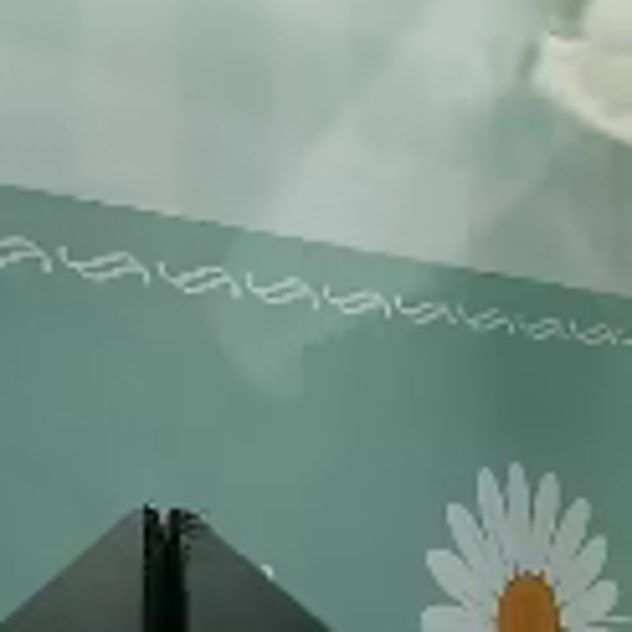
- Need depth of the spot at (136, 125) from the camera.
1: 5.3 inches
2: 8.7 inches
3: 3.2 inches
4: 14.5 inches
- 4
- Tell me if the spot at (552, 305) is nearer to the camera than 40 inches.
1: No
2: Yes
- 2
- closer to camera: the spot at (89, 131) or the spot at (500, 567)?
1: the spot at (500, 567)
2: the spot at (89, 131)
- 2
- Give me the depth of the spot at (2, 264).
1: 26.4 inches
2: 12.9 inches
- 2
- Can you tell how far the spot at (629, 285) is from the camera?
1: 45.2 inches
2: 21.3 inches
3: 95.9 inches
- 2
